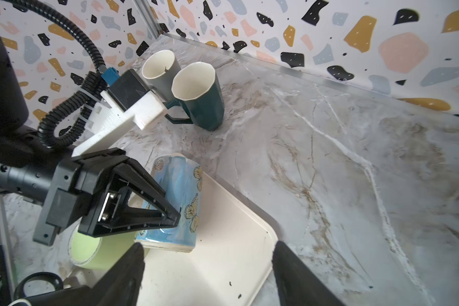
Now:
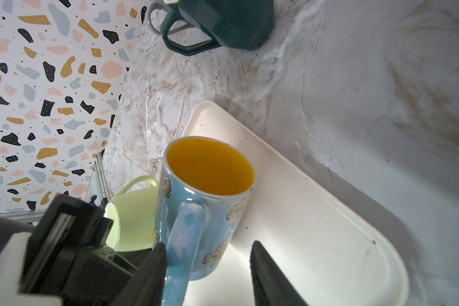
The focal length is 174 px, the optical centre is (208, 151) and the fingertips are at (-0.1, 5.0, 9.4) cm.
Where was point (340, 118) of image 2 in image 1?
[252, 173]
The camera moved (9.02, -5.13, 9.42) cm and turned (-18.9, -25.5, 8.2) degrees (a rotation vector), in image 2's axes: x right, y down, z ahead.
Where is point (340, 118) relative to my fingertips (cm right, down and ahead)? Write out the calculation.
In image 1: (252, 173)
Lens distortion: small, but non-square pixels can throw off triangulation
Depth ~ 15.2 cm
Right of the camera ~ 11.5 cm
Down from the camera ~ -2.7 cm
Offset = (right, down, depth) - fingertips = (11.5, -2.7, 15.2) - (-0.1, 5.0, 9.4) = (11.6, -7.7, 5.8) cm
Would the fingertips close on that exact spot? no
